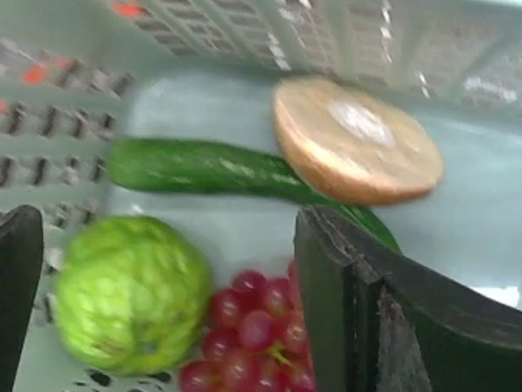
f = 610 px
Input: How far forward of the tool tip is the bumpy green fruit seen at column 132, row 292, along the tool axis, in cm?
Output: Around 3.5 cm to go.
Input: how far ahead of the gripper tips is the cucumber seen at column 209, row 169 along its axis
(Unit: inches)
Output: 3.6 in.
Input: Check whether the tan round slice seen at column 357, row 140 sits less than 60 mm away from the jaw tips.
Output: no
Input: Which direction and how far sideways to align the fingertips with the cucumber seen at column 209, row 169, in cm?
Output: Looks like 1.3 cm right.
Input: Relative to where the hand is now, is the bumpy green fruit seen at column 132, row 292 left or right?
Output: Pretty sure it's left.
